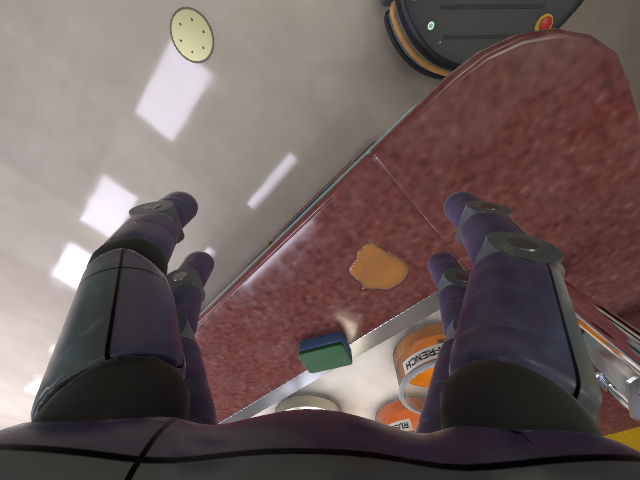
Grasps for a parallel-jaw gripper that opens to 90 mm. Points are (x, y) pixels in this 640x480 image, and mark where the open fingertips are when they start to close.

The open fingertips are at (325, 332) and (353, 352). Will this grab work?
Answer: Yes

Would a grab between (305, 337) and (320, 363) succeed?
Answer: Yes

